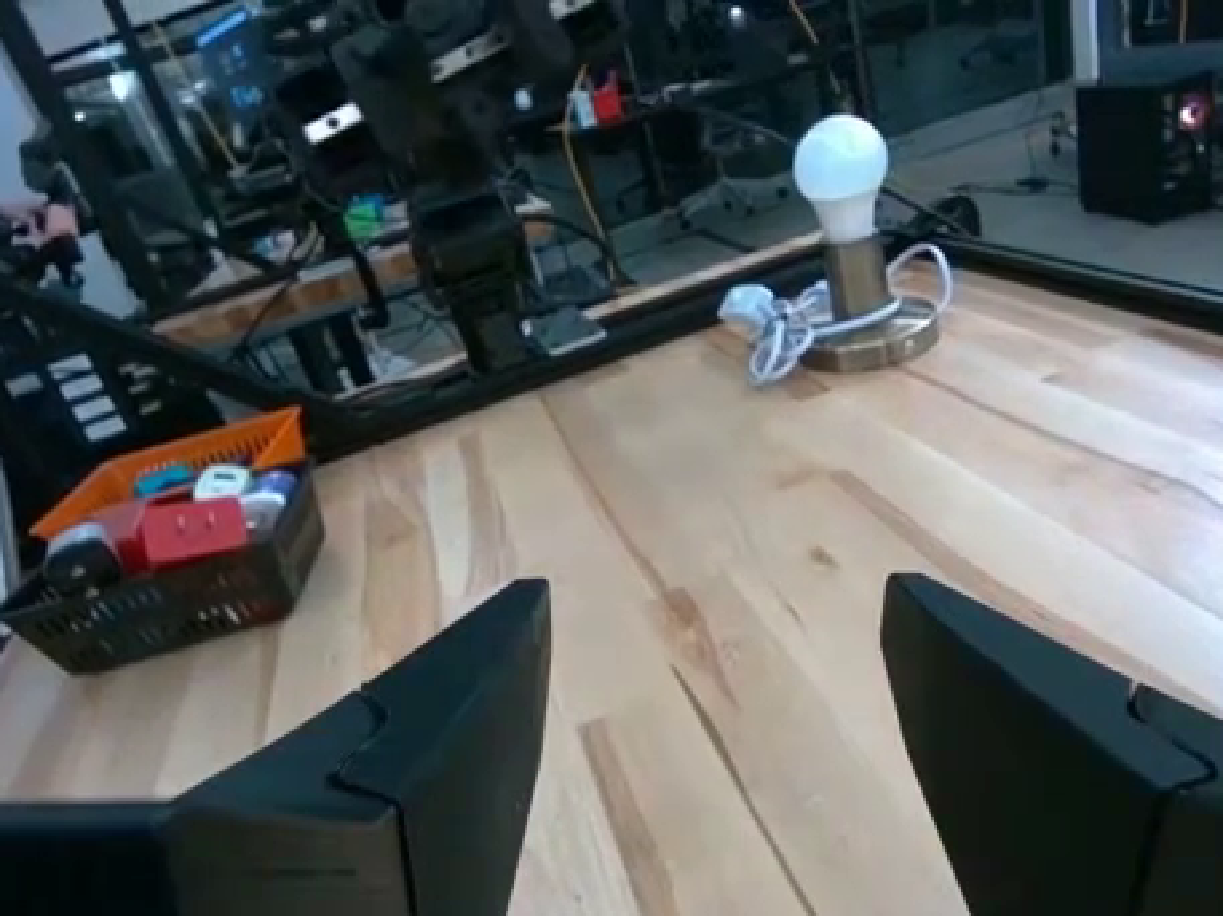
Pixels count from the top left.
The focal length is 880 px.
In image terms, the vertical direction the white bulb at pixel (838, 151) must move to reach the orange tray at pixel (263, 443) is down.
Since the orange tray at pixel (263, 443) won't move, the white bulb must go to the left in the image to meet it.
